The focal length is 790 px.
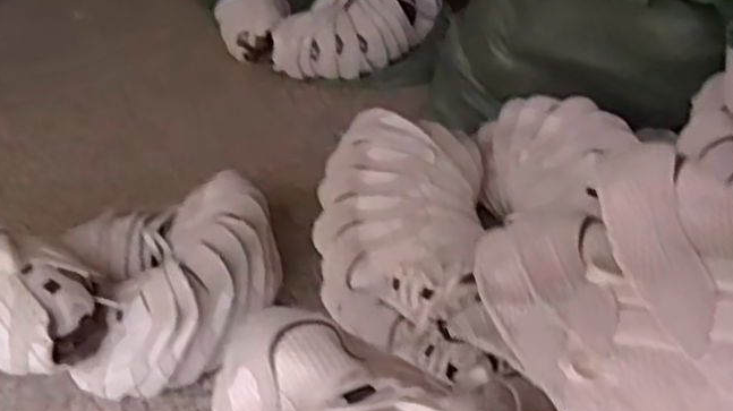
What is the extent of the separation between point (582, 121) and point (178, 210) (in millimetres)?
572

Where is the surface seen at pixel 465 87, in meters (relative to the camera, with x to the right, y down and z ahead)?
(0.170, -0.203, 1.366)

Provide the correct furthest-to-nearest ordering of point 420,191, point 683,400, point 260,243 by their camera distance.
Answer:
point 260,243
point 420,191
point 683,400

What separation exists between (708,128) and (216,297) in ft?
2.07

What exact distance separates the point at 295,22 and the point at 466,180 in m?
0.67

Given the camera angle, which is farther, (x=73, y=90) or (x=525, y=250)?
(x=73, y=90)

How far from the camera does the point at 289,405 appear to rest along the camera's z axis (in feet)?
1.33

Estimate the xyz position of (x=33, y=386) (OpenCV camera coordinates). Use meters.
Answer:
(-0.447, 0.243, 1.067)

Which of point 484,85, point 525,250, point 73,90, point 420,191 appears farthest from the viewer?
point 73,90

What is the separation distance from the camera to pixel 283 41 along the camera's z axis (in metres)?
1.54

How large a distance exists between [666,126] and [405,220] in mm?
441

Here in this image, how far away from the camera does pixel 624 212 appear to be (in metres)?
0.33

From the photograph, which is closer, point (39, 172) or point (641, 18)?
point (641, 18)

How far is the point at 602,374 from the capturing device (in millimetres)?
297

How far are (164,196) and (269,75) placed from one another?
0.35m

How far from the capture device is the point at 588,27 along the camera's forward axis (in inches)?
42.17

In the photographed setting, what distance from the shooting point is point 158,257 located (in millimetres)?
1097

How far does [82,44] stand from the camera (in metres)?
1.68

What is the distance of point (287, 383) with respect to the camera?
41.0 cm

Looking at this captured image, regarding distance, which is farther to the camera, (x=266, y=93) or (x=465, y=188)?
(x=266, y=93)

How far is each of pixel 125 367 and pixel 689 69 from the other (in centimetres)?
80.4

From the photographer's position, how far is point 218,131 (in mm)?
1507

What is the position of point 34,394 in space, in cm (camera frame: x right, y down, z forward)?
(-44.2, 25.2, 106.0)
